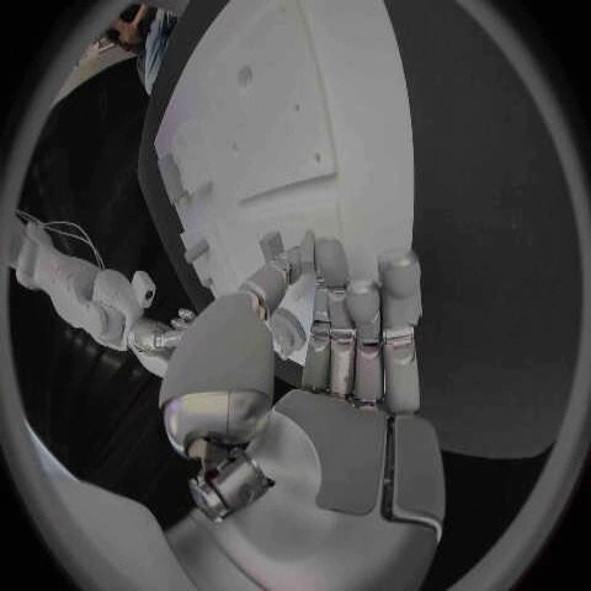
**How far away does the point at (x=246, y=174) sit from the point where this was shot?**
Roughly 0.133 metres.

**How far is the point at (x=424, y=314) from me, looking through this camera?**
Roughly 0.120 metres.

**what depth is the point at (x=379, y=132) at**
Roughly 0.073 metres.

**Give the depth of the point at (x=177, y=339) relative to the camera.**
Roughly 0.210 metres.

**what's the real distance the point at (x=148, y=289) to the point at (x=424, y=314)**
Roughly 0.400 metres.

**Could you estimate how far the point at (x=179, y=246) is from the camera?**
Roughly 0.370 metres.

